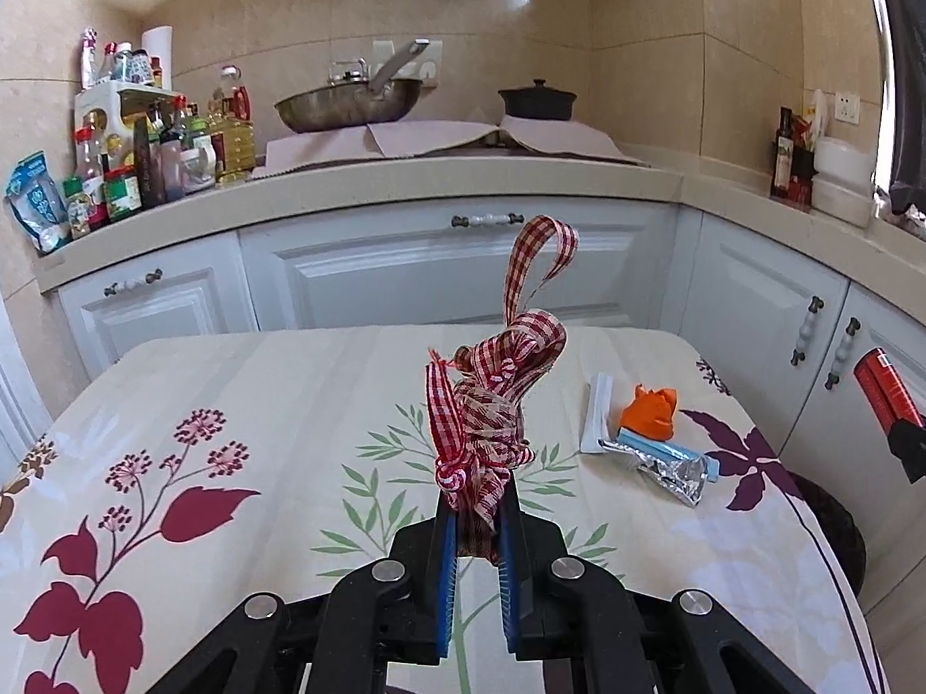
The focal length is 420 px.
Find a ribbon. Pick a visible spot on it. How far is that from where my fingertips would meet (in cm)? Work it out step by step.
Where the fingertips would meet: pixel (475, 494), depth ~ 13.1 cm
Ribbon: pixel (476, 416), depth ~ 11.9 cm
Ahead = object depth - fingertip depth = 11.9 - 13.1 = -1.2 cm
Right of the fingertips ~ 0.0 cm
Down from the fingertips ~ -2.6 cm
Total distance = sqrt(ahead**2 + right**2 + down**2) = sqrt((-1.2)**2 + 0.0**2 + (-2.6)**2) = 2.9 cm
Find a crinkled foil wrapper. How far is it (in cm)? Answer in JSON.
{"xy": [682, 477], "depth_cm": 25.8}
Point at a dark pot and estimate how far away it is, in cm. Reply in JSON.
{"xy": [532, 102], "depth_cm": 76.8}
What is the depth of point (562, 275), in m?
0.734
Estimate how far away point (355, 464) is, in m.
0.289
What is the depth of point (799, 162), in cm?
66.3
